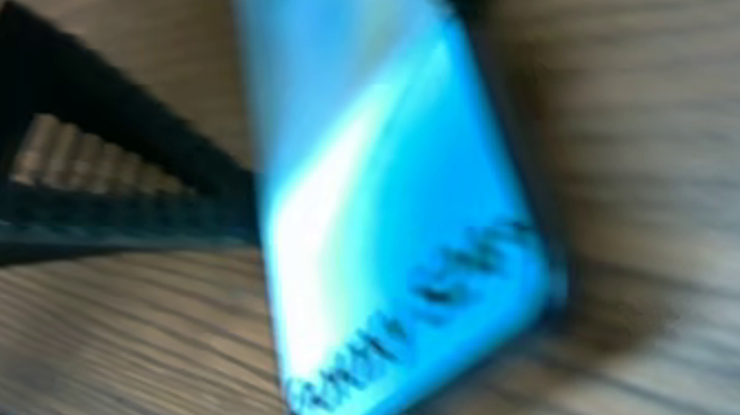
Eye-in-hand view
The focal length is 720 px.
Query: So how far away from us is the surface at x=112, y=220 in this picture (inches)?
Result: 5.8
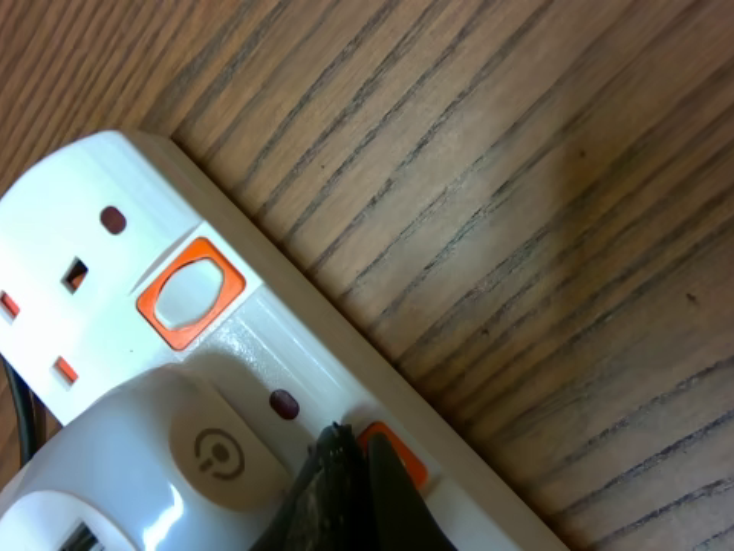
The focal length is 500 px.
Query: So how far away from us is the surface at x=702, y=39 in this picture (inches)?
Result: 3.6
